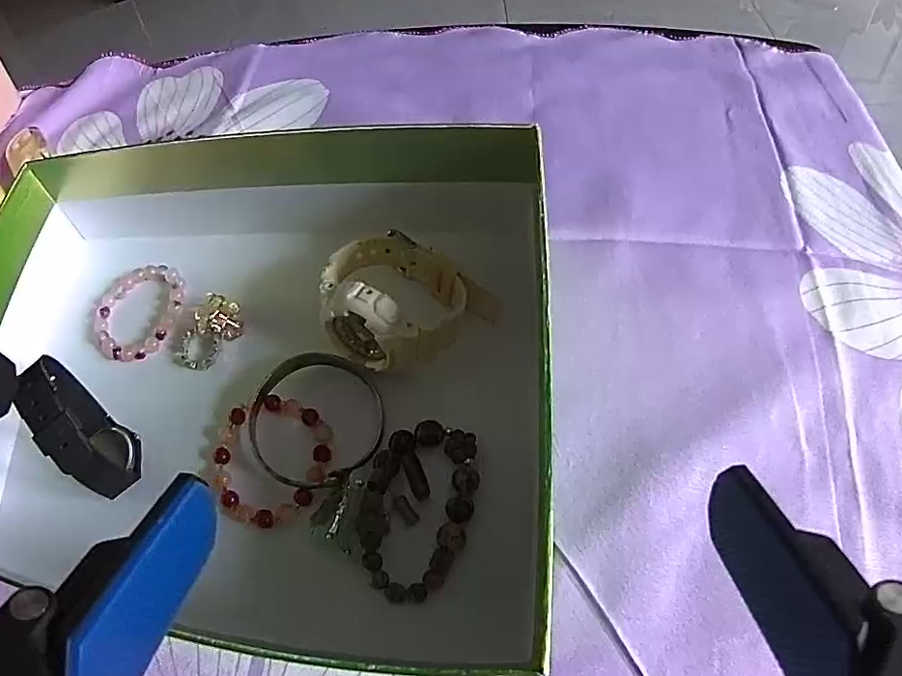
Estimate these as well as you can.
Scanning the image like a line of Arabic text, which would you come to first, the cream watch located at (365, 320) or the black watch located at (70, 425)?
The cream watch
For an arm entering from the left edge of the camera's view, which of the cream watch located at (365, 320) or the black watch located at (70, 425) is first in line?
The black watch
